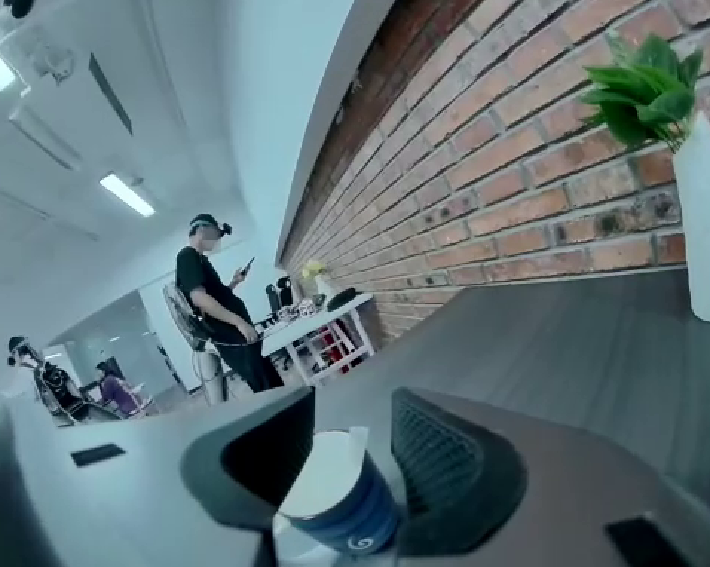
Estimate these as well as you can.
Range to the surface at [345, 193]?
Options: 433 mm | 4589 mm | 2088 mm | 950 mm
950 mm
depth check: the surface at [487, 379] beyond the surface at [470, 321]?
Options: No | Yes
No
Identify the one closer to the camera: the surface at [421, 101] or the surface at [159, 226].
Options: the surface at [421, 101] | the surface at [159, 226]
the surface at [421, 101]
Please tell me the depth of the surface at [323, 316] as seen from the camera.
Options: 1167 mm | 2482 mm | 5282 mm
1167 mm
